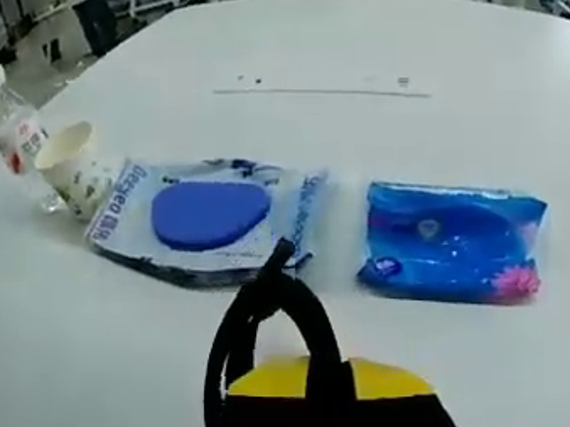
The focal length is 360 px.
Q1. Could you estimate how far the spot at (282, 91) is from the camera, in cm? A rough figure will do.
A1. Roughly 45 cm

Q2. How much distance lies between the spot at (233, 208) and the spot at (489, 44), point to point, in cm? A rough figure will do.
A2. Roughly 54 cm

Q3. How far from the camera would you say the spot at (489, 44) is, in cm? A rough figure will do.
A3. Roughly 50 cm

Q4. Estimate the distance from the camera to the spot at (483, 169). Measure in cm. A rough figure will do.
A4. Roughly 29 cm

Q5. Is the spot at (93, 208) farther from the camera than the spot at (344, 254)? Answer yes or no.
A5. Yes

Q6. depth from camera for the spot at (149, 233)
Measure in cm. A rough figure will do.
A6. Roughly 29 cm

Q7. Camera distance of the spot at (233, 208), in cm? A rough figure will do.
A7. Roughly 29 cm

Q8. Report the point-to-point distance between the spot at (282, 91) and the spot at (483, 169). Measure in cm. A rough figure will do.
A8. Roughly 27 cm

